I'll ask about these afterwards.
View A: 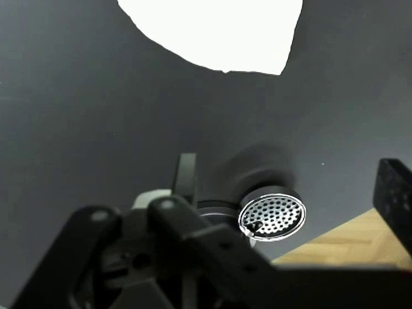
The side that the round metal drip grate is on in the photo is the right.
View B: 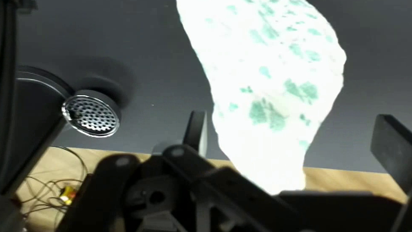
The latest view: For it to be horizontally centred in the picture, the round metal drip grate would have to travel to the right.
